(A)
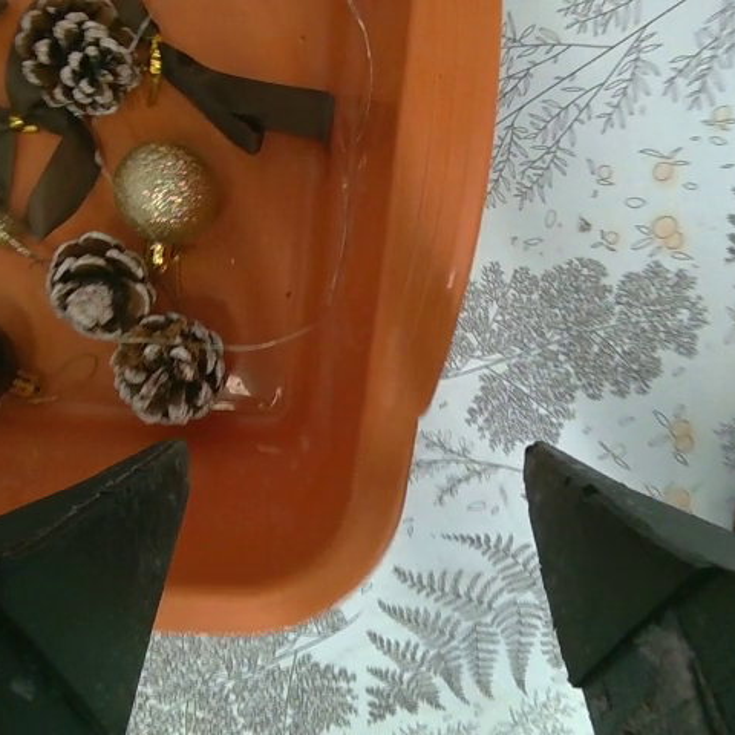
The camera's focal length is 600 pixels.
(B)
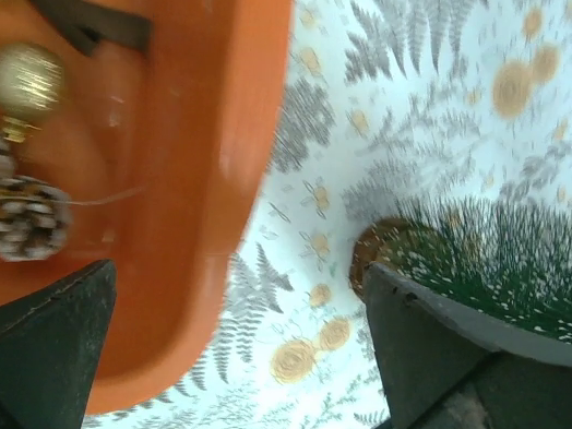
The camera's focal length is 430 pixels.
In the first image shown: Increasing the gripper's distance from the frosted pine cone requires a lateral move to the right.
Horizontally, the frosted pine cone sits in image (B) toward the left.
